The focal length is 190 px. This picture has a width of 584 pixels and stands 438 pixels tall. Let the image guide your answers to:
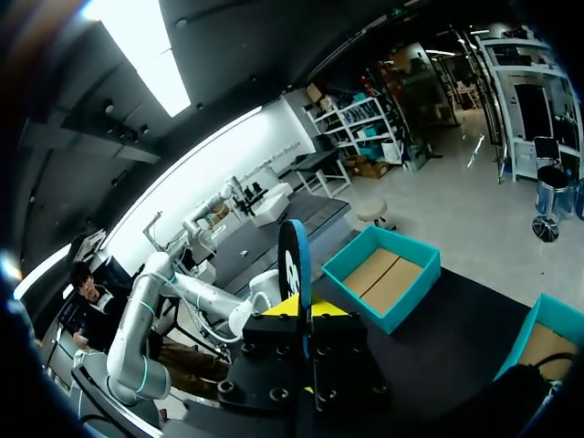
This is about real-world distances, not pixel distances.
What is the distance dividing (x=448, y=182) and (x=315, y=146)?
127.91 inches

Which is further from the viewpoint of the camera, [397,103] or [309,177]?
[309,177]

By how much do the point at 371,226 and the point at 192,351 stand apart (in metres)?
1.595

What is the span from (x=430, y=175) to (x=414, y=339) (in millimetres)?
2797

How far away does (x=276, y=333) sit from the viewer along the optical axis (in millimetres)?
75

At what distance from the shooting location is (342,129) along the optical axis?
3.985 m

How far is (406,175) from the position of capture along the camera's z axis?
2.865 metres

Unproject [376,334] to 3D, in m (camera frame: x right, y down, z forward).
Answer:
(0.241, 0.378, 0.552)

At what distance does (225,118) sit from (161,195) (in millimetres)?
2443

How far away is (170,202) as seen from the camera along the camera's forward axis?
379.8cm

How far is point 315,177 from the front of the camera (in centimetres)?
477.7

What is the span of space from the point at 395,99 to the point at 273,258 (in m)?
2.976

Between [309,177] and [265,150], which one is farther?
[309,177]

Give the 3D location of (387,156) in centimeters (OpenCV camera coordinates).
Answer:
(153.0, -129.0, 324.1)

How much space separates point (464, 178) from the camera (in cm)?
194.3

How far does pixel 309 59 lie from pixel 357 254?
13.703 ft

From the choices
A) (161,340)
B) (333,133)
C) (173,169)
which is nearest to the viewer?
(161,340)

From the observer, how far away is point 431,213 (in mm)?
1908

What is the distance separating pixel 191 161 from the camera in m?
3.794

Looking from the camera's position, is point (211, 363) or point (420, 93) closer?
point (211, 363)

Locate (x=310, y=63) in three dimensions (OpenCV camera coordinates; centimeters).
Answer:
(9.4, -352.0, 309.0)

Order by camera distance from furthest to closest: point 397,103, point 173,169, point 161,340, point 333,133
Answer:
point 333,133 > point 173,169 > point 397,103 > point 161,340

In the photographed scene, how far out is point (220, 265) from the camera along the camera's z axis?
1813 millimetres
